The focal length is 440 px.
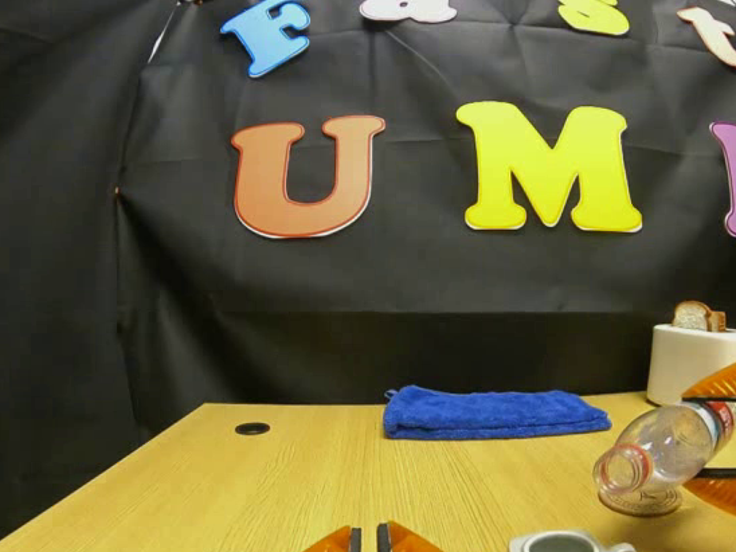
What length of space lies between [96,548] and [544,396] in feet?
2.084

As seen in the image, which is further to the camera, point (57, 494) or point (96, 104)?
point (96, 104)

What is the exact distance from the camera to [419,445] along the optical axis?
0.494m

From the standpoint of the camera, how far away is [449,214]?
72.5 cm

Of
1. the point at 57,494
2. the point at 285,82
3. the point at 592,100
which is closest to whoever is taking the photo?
the point at 57,494

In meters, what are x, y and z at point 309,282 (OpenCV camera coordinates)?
(-0.101, 0.012, 0.734)

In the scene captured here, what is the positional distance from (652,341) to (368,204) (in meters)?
0.593

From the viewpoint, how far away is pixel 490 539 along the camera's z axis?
0.262 metres

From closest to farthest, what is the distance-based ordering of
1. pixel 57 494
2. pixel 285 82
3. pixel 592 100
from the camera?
pixel 57 494, pixel 592 100, pixel 285 82

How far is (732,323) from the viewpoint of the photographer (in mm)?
604

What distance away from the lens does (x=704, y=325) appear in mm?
515

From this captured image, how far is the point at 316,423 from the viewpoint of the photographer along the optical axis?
0.590 metres

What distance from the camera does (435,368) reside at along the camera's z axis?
2.296 ft

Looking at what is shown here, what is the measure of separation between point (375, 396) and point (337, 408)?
7.7 centimetres

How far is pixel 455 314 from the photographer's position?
0.694 meters

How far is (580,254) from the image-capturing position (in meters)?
0.678

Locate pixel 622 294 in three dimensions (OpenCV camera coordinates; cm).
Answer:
(44.9, 1.9, 65.6)

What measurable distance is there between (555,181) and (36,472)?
108.8 centimetres

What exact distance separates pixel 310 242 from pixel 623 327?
1.922 ft

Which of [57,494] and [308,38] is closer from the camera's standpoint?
[57,494]

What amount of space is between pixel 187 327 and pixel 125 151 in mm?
478

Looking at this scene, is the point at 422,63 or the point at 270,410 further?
the point at 422,63

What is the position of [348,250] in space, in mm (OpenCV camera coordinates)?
(-34, -51, 737)
